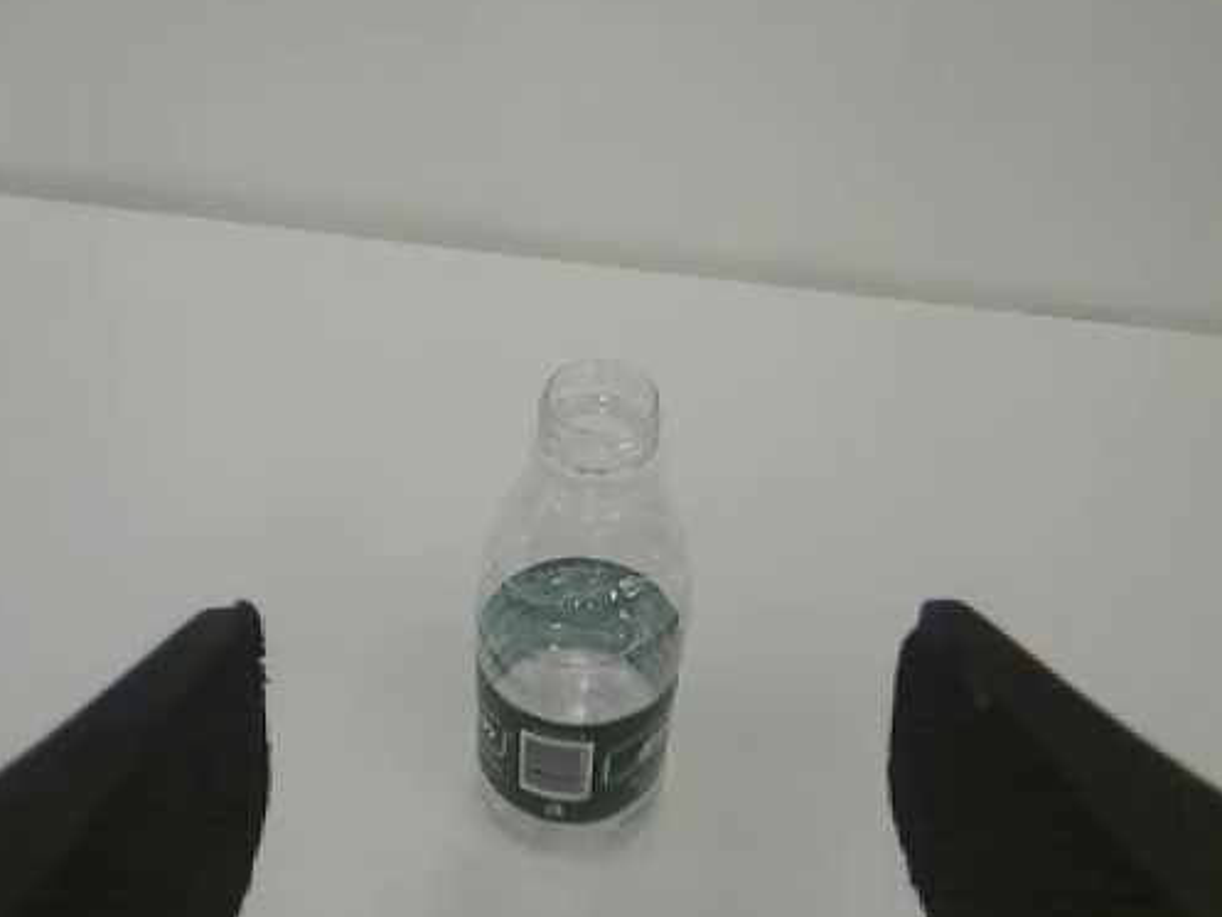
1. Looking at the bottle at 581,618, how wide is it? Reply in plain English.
The width across the bottle at 581,618 works out to 5.8 centimetres.
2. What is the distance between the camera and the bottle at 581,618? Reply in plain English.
In camera coordinates, the bottle at 581,618 has a depth of 31.7 centimetres.
